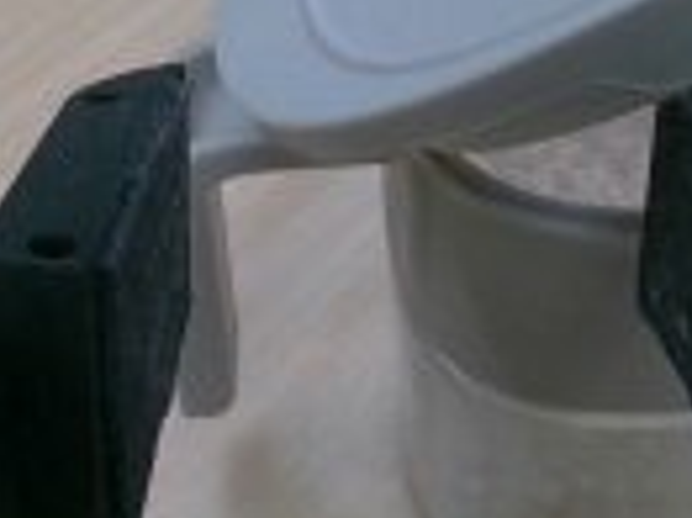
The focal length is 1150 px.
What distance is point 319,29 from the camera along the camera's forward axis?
12.0 cm

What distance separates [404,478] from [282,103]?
0.112 m

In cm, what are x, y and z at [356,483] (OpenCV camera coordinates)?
(0.2, 4.0, 21.2)

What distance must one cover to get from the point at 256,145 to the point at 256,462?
0.316 ft

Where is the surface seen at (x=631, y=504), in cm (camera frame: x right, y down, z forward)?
(4.3, 3.6, 17.5)

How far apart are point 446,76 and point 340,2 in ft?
0.084

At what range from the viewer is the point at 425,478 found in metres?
0.193

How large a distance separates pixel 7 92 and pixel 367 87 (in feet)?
0.629

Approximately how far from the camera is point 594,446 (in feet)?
0.536

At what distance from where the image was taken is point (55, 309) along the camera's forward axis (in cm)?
7.9

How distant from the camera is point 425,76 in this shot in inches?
3.99

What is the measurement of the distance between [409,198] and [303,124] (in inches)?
1.22

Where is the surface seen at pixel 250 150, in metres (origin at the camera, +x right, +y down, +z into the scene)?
(-0.011, -0.013, 0.136)

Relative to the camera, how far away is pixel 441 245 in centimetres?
14.0

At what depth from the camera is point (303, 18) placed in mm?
125

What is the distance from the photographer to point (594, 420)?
0.515 feet

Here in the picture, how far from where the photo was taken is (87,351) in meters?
0.080
